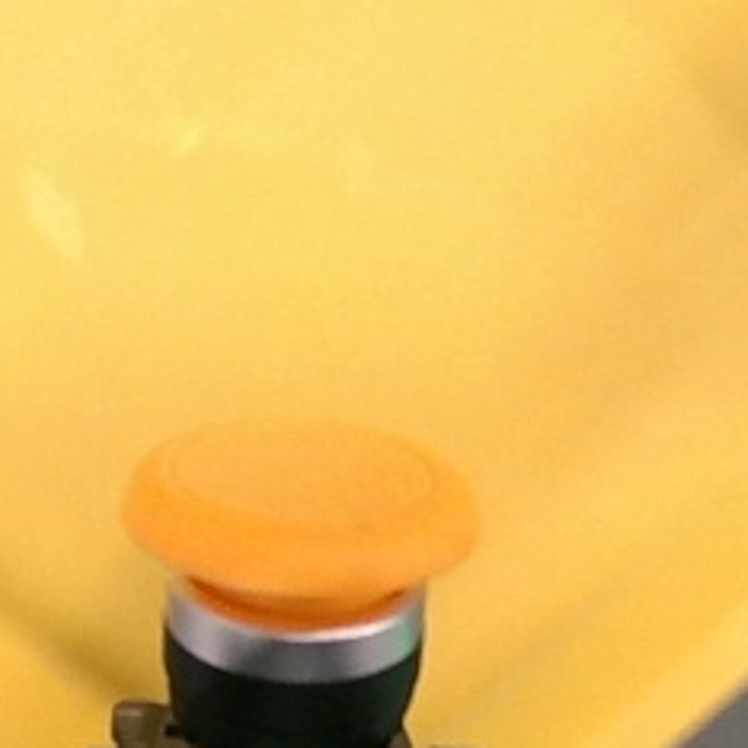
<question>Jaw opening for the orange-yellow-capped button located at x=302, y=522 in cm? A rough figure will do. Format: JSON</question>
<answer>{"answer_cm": 4}</answer>
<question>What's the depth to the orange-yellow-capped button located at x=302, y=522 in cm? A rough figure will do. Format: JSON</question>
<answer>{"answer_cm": 13}</answer>
